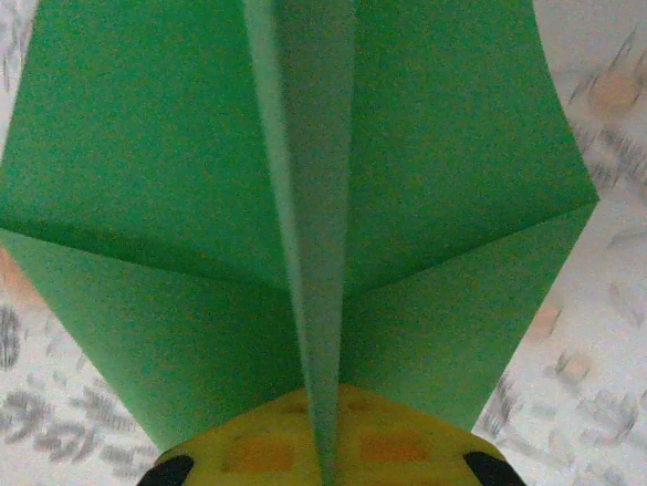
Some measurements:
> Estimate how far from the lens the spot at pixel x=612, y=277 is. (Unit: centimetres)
About 11.8 cm.
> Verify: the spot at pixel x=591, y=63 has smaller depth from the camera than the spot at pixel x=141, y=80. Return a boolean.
False
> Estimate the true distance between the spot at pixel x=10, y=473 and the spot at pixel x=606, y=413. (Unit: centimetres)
About 20.8 cm.
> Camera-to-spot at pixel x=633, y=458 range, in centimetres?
About 12.6 cm.
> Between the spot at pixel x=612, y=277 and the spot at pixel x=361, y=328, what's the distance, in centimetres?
About 7.8 cm.
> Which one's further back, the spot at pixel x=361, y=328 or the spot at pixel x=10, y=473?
The spot at pixel x=10, y=473.
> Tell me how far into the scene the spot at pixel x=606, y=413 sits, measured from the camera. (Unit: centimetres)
About 12.5 cm.
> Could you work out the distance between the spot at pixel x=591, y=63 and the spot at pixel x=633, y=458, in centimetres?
About 11.3 cm.
